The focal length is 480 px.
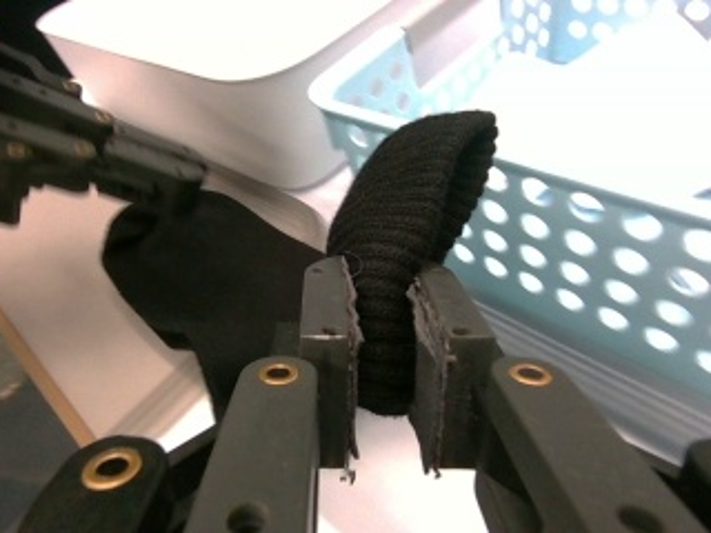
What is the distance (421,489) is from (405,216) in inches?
4.22

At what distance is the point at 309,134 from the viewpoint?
260 millimetres

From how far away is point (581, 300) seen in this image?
173 millimetres

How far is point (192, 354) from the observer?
0.220 metres

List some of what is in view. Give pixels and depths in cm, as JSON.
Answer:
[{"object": "ribbed cuff", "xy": [418, 167], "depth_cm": 11.1}]

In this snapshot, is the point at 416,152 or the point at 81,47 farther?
the point at 81,47

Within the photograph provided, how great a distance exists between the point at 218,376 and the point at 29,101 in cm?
13.3

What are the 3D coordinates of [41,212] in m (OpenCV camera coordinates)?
(-0.226, -0.039, 0.333)

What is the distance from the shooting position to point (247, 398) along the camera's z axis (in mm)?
64

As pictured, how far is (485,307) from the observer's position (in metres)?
0.209

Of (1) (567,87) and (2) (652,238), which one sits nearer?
(2) (652,238)

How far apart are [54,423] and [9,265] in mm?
141

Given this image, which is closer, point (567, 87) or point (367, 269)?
point (367, 269)

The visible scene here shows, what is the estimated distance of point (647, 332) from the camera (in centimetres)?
16.2

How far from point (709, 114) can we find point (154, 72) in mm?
286

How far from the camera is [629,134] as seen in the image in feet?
0.786

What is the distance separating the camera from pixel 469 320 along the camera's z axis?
0.263 feet

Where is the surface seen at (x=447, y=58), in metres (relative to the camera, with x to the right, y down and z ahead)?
(0.047, -0.106, 0.248)
